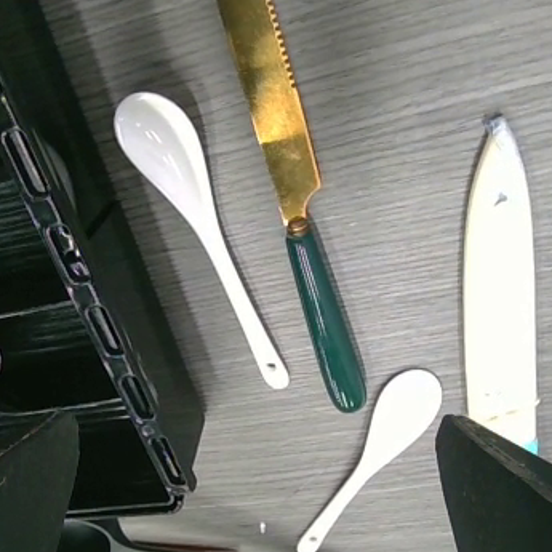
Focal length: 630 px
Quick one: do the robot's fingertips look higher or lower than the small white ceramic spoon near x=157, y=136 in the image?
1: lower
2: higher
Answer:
1
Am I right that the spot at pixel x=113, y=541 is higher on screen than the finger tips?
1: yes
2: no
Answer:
2
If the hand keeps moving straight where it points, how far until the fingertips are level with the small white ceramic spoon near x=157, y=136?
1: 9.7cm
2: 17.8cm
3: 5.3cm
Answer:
1
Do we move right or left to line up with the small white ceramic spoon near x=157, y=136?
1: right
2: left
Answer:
2
